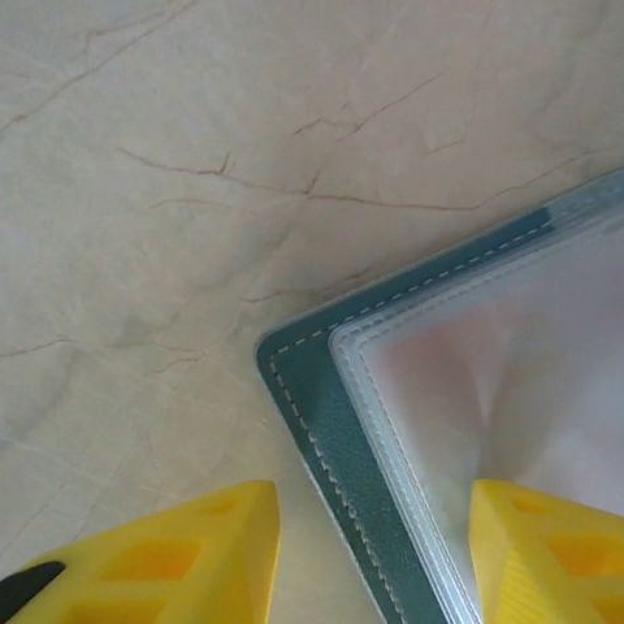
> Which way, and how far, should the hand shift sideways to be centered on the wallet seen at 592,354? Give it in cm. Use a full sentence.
The off-center distance of the wallet seen at 592,354 from the gripper centerline is 4.3cm to the right.
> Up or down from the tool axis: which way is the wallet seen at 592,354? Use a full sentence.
To aim directly at the wallet seen at 592,354, the end effector must shift, in its own frame, up.
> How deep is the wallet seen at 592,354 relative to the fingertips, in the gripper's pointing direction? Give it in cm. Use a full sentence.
The approach-axis offset between the TCP and the wallet seen at 592,354 is 1.8cm.
